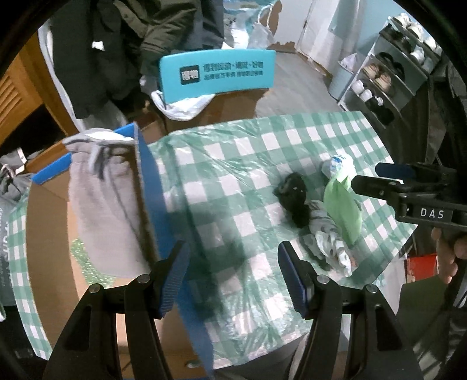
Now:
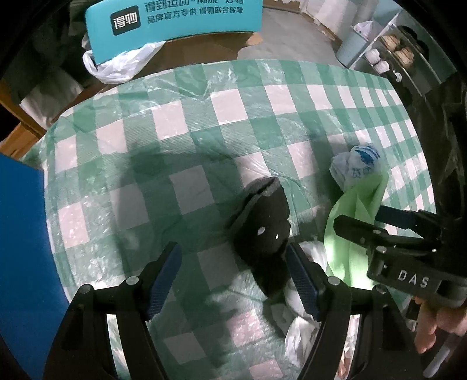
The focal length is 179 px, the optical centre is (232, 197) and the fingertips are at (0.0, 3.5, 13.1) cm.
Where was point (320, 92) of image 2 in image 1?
[313, 130]
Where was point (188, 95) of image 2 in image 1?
[251, 134]
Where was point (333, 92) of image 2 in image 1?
[321, 129]
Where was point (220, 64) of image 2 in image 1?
[264, 118]
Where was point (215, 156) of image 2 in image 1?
[268, 164]
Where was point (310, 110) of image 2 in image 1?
[309, 141]
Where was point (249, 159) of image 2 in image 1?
[282, 166]
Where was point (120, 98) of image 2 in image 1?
[216, 132]
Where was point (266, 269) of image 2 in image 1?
[298, 214]
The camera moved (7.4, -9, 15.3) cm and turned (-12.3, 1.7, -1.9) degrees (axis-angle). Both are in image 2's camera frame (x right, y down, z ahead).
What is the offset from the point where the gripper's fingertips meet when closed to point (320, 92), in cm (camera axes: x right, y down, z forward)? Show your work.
In image 1: (313, 130)
Lens distortion: too large to triangulate
Depth ≈ 17.8 cm
Right of the camera ≈ 11.1 cm
Down from the camera ≈ -13.2 cm
From the fingertips = (right, down, depth) − fingertips = (11.1, -13.2, 17.8) − (0.0, 3.5, 13.1) = (11.1, -16.7, 4.7) cm
If I closed now, would that point be between the fingertips? no
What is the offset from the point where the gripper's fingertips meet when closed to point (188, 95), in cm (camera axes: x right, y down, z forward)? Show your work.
In image 1: (251, 134)
Lens distortion: too large to triangulate
Depth ≈ 14.6 cm
Right of the camera ≈ -4.1 cm
Down from the camera ≈ -9.6 cm
From the fingertips = (right, down, depth) − fingertips = (-4.1, -9.6, 14.6) − (0.0, 3.5, 13.1) = (-4.1, -13.1, 1.5) cm
If I closed now, would that point be between the fingertips? no
